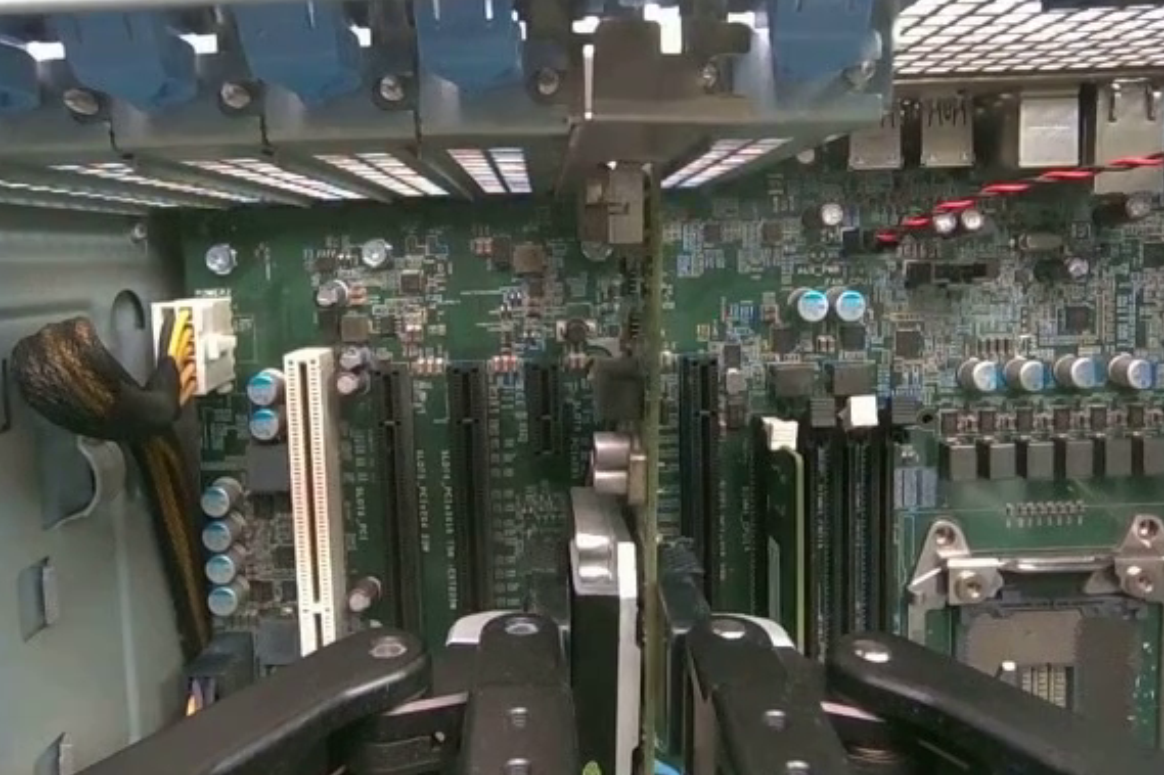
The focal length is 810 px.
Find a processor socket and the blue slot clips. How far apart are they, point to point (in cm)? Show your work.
Processor socket: pixel (1052, 616), depth ~ 22.0 cm
Blue slot clips: pixel (469, 33), depth ~ 9.3 cm
Difference in the image plane ~ 18.8 cm
Depth difference = 22.0 - 9.3 = 12.7 cm
Straight-line distance = sqrt(difference in the image plane**2 + depth difference**2) = sqrt(18.8**2 + 12.7**2) = 22.7 cm
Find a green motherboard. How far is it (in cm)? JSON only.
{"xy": [487, 287], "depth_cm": 21.7}
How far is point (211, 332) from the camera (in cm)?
20.2
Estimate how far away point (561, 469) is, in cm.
22.0
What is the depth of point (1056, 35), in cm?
14.7
